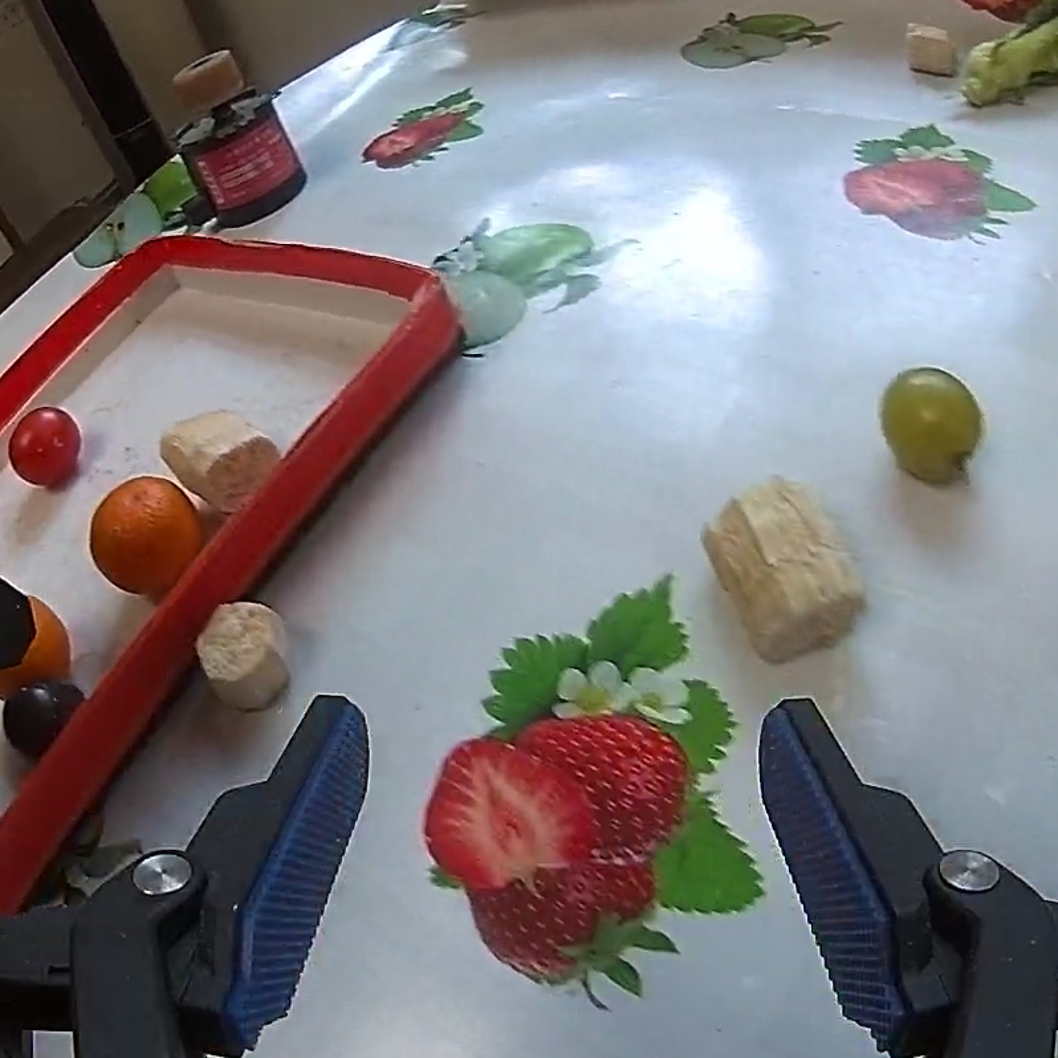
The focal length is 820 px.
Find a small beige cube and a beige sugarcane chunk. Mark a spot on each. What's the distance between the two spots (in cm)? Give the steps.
Small beige cube: at (216, 454), depth ≈ 22.6 cm
Beige sugarcane chunk: at (790, 580), depth ≈ 16.2 cm
Difference across the image ≈ 15.1 cm
Depth difference = 22.6 − 16.2 = 6.4 cm
Total distance = √(difference across the image² + depth difference²) = √(15.1² + 6.4²) = 16.4 cm
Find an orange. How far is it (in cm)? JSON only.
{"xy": [142, 530], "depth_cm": 21.6}
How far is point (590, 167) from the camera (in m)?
0.337
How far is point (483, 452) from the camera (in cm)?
24.0
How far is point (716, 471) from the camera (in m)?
0.214
